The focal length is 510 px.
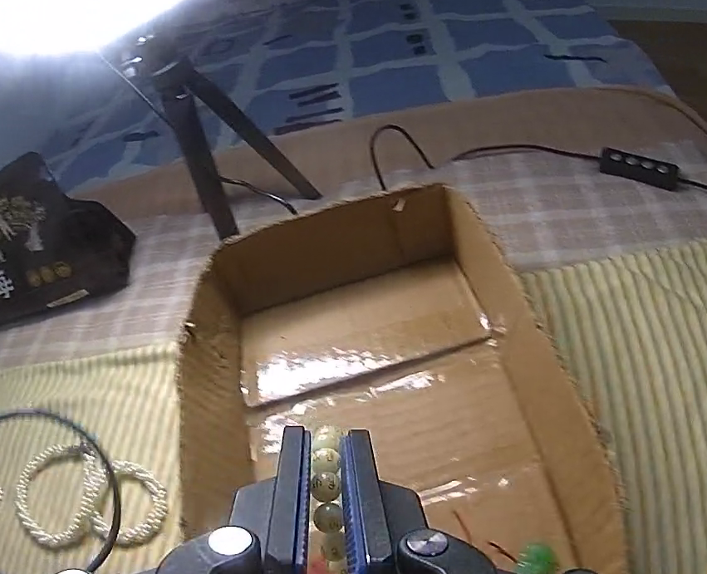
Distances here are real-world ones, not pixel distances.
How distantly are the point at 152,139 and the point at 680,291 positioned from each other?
0.638 meters

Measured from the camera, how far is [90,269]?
0.399 meters

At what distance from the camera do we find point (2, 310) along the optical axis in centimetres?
41.5

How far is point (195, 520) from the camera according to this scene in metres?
0.205

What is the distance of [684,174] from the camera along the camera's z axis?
0.353 meters

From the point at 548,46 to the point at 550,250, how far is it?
16.29 inches

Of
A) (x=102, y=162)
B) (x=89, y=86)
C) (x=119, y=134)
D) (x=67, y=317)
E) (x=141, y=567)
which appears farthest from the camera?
(x=89, y=86)

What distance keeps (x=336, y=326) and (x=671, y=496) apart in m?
0.227

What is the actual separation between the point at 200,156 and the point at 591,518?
329mm

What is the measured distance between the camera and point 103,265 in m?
0.401

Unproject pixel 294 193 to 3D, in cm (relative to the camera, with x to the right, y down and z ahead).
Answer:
(-5.3, -8.5, 45.8)

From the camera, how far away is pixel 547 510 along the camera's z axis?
22.1 centimetres

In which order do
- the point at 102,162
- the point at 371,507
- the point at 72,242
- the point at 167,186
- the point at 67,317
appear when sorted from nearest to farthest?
the point at 371,507
the point at 72,242
the point at 67,317
the point at 167,186
the point at 102,162

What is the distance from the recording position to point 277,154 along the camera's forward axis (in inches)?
16.25

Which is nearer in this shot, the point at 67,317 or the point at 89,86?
the point at 67,317

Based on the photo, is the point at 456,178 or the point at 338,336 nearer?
the point at 338,336

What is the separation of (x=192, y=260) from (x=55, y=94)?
0.755 metres

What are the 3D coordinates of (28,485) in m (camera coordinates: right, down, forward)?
(-0.237, 0.145, 0.300)

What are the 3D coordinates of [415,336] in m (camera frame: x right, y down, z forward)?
(0.038, 0.030, 0.309)

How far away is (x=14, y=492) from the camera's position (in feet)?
0.981

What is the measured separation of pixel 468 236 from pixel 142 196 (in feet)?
1.234

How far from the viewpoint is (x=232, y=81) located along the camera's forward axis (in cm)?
72.5

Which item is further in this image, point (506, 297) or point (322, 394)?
point (322, 394)
